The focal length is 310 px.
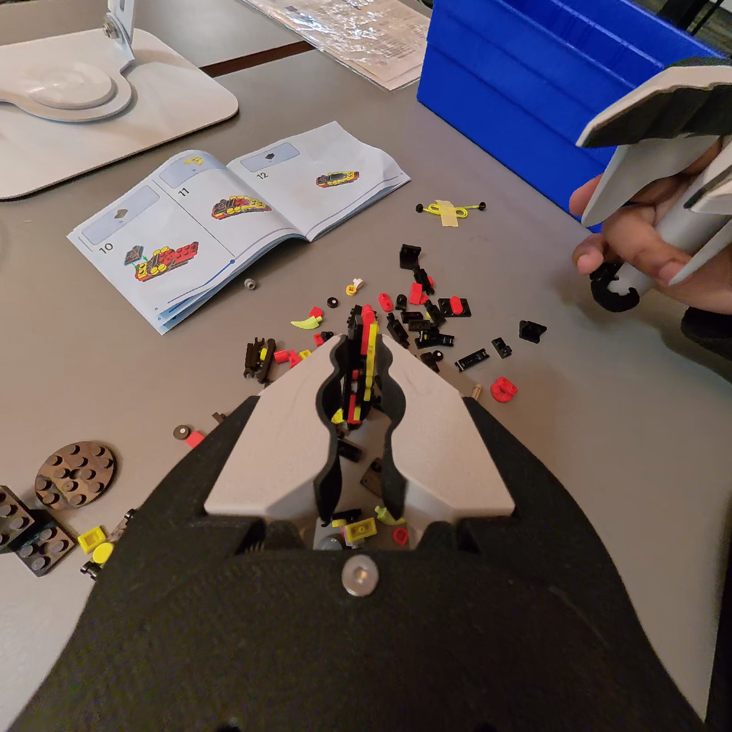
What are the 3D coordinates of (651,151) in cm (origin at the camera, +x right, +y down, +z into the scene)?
(12.4, -9.3, 13.3)

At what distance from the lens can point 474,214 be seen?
0.30 metres

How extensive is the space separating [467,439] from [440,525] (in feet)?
0.09

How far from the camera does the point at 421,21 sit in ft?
1.51

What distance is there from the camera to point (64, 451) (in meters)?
0.15

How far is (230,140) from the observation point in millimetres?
278

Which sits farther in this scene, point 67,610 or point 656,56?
point 656,56

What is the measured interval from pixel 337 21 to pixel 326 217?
36.9 centimetres

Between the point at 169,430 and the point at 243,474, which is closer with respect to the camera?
the point at 243,474

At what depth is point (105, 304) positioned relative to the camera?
0.635ft

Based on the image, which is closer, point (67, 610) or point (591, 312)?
point (67, 610)

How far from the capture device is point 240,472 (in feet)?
0.23

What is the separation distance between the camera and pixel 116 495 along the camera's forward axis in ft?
0.51

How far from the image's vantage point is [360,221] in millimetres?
267

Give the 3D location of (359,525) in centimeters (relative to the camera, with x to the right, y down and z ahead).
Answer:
(-0.4, 8.5, 16.3)

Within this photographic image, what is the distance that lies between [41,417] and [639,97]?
0.961 ft

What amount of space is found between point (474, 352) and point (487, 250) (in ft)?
0.37
